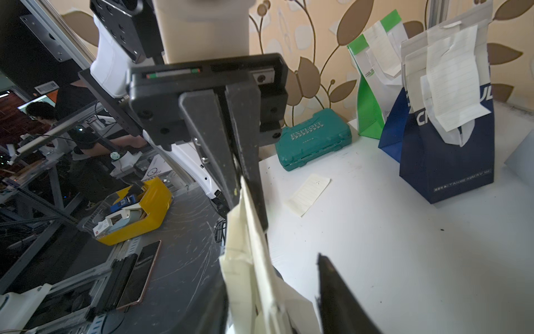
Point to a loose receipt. (309, 195)
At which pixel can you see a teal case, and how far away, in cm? (313, 138), 61 cm
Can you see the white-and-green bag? yes
